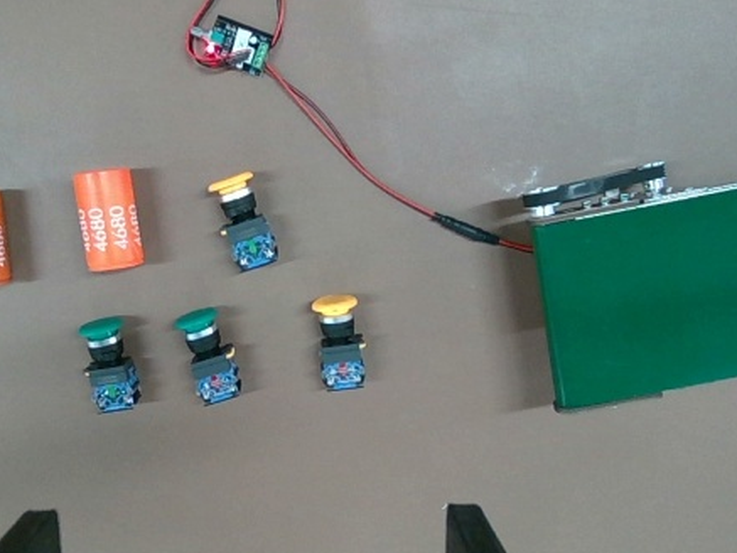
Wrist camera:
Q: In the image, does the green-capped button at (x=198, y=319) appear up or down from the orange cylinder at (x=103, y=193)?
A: Down
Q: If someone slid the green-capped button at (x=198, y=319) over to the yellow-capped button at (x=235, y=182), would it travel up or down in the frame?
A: Up
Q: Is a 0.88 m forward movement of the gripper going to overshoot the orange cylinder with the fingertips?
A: Yes
